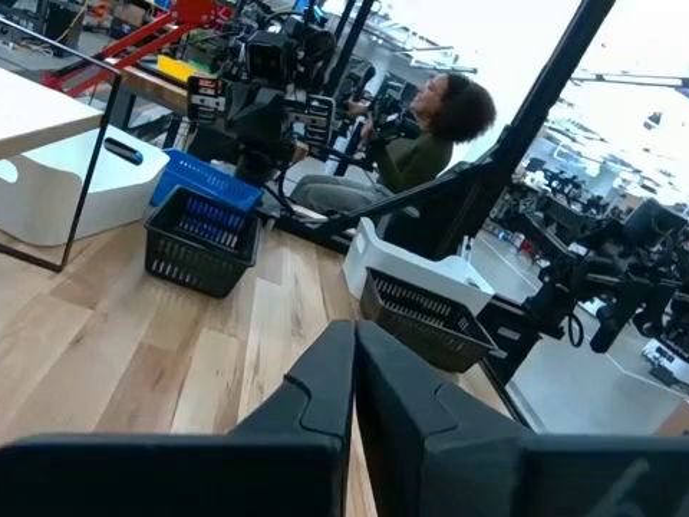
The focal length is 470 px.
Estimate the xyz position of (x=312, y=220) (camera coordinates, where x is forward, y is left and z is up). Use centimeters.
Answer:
(79.6, 5.6, 6.5)

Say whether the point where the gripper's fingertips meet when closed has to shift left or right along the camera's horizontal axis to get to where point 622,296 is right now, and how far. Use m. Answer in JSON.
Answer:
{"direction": "right", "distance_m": 0.427}

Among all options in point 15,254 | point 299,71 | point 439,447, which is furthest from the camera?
point 299,71

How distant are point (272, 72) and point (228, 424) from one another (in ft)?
1.359

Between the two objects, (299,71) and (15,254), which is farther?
(299,71)

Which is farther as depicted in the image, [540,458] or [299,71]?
[299,71]

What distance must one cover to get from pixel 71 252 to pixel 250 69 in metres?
0.299

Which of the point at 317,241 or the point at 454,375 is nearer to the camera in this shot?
the point at 454,375

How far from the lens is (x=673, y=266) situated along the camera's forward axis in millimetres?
719

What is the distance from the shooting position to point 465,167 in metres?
0.780

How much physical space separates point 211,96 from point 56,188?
0.307m

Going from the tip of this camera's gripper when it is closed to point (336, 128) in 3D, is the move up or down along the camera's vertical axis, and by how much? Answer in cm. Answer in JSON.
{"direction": "up", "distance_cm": 17.9}

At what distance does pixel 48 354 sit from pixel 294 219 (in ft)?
1.628

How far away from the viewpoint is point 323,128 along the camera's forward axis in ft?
1.837

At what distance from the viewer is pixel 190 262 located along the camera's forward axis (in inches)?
17.99

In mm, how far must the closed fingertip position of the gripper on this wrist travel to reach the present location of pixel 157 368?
292

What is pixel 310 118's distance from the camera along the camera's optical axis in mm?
571

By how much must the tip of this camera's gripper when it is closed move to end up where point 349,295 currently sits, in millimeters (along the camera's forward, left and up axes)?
(545, -2, -31)

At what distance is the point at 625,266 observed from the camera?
754 millimetres

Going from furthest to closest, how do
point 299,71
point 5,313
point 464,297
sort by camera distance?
1. point 464,297
2. point 299,71
3. point 5,313

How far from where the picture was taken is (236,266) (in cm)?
46.2

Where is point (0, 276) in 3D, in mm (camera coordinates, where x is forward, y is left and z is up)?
(358, 279, -15)

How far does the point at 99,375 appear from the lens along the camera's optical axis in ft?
1.044

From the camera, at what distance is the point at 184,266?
460mm

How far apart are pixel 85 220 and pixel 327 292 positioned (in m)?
0.309

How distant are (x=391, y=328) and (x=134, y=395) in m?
0.305

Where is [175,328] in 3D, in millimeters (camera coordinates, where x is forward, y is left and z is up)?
(406, 151, -62)
